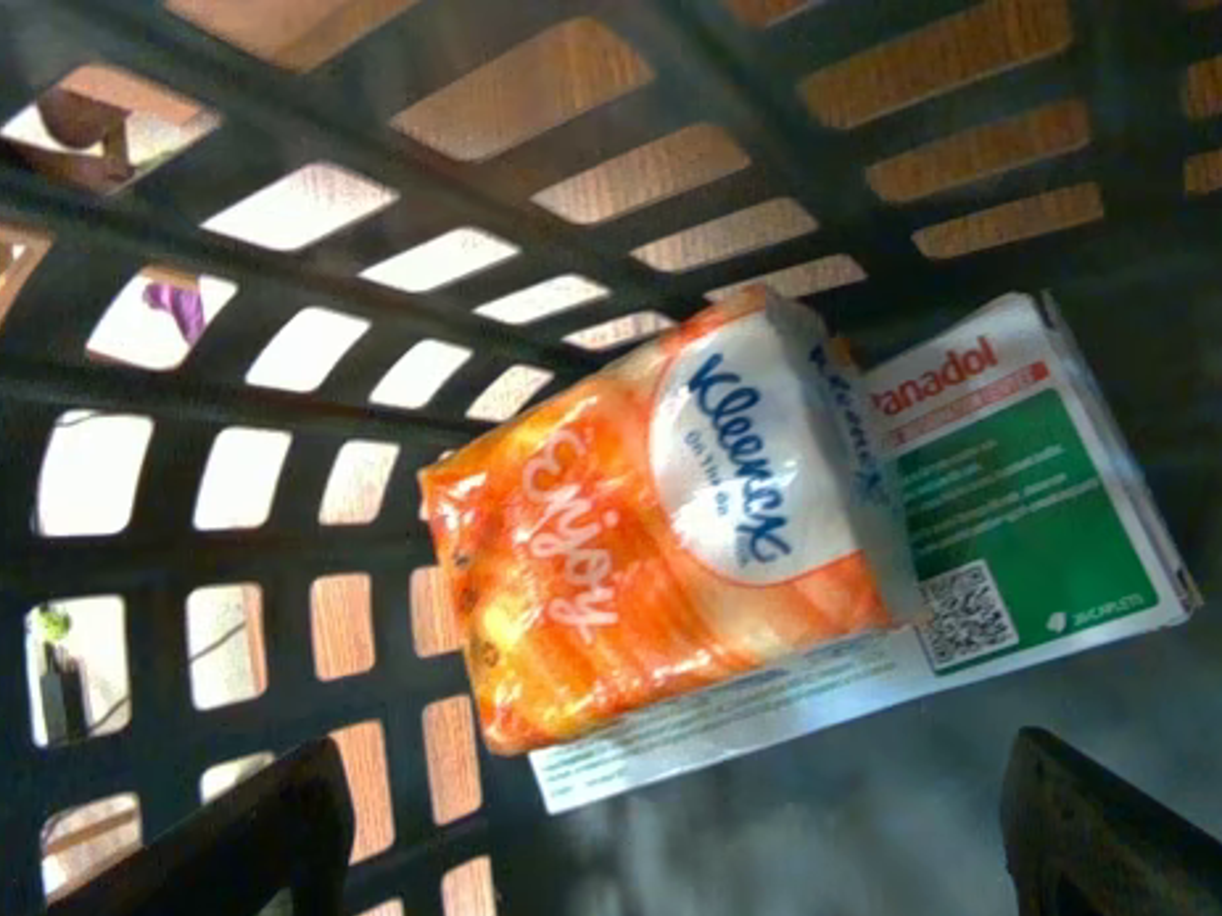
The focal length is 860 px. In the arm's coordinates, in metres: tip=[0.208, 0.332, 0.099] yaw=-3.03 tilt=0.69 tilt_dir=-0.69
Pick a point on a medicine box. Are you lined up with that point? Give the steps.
Medicine box: pixel (1038, 502)
Going straight down, the gripper lands at: (846, 683)
Offset right in the image ≈ 0.031 m
Offset up in the image ≈ 0.031 m
Image right, in the arm's axes = (cos(yaw), sin(yaw)) = (cos(-3.03), sin(-3.03)) = (-0.994, -0.111)
Image up, in the arm's axes = (-sin(yaw), cos(yaw)) = (0.111, -0.994)
Move = offset right · image right + offset up · image up = 0.031 · (-0.994, -0.111) + 0.031 · (0.111, -0.994) = (-0.027, -0.034) m
Goal = tip + move = (0.208, 0.332) + (-0.027, -0.034) = (0.181, 0.298) m
Distance to move = √((-0.027)² + (-0.034)²) = 0.043 m
Lined up (within 0.02 m)? 0.043 ≥ 0.02, so no
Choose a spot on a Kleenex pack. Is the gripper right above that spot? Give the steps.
Kleenex pack: pixel (658, 539)
Going straight down, the gripper lands at: (846, 683)
Offset right in the image ≈ -0.015 m
Offset up in the image ≈ 0.025 m
Image right, in the arm's axes = (cos(yaw), sin(yaw)) = (cos(-3.03), sin(-3.03)) = (-0.994, -0.111)
Image up, in the arm's axes = (-sin(yaw), cos(yaw)) = (0.111, -0.994)
Move = offset right · image right + offset up · image up = -0.015 · (-0.994, -0.111) + 0.025 · (0.111, -0.994) = (0.018, -0.023) m
Goal = tip + move = (0.208, 0.332) + (0.018, -0.023) = (0.226, 0.309) m
Distance to move = √(0.018² + (-0.023)²) = 0.029 m
Lined up (within 0.02 m)? 0.029 ≥ 0.02, so no
